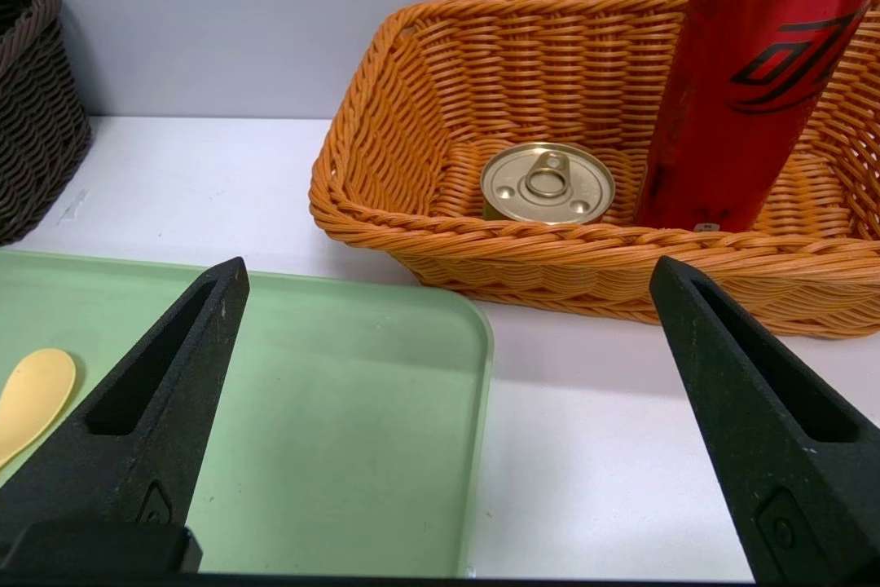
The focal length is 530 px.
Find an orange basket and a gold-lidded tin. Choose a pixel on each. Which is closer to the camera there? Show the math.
Orange basket: pixel (490, 74), depth: about 32.9 cm
Gold-lidded tin: pixel (547, 184), depth: about 26.8 cm
Depths: 26.8 < 32.9
Closer: gold-lidded tin
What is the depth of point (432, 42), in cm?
31.9
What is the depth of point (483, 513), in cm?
22.0
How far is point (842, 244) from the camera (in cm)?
17.6
